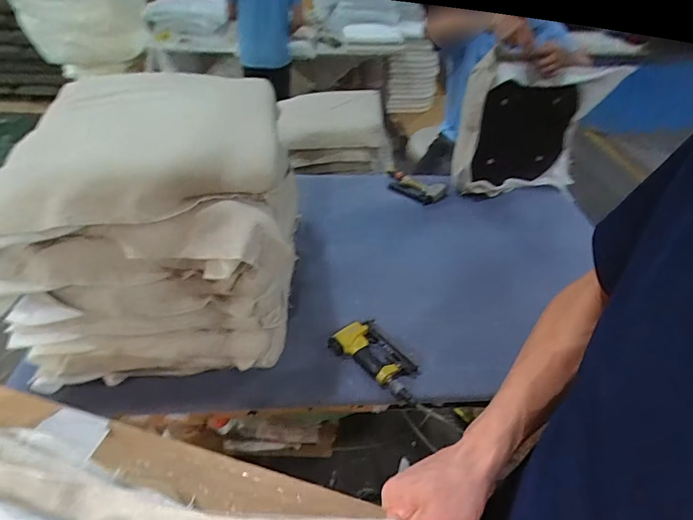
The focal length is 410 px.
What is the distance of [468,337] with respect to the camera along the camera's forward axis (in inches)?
43.71

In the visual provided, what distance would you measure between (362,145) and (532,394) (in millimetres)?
1816

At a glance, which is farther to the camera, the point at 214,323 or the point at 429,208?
the point at 429,208

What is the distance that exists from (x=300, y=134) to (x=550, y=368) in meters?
1.60

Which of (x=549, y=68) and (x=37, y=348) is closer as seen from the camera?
(x=37, y=348)

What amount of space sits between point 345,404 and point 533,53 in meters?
1.21

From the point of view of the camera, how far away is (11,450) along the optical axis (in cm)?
48.4

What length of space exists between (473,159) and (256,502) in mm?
1292

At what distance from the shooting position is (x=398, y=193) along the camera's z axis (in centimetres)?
164.8

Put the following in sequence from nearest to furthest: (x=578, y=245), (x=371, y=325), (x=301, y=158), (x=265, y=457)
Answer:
(x=371, y=325) < (x=265, y=457) < (x=578, y=245) < (x=301, y=158)

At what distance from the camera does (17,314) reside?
2.645 ft

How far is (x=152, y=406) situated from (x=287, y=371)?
1.019ft

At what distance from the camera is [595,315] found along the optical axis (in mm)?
377

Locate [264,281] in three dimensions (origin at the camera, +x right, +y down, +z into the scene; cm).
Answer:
(-16.2, 4.3, 80.5)

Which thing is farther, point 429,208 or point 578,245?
point 578,245

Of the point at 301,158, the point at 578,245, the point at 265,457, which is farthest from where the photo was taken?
the point at 301,158

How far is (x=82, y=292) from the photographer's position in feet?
2.53

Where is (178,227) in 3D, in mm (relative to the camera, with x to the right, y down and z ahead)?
(-289, -55, 701)

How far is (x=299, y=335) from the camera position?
41.60 inches

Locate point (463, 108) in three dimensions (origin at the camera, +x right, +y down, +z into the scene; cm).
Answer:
(38.1, -49.2, 133.2)

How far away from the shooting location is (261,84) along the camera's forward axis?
42.75 inches

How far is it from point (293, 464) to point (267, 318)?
92.8 centimetres

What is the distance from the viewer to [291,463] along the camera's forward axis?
1.56 m
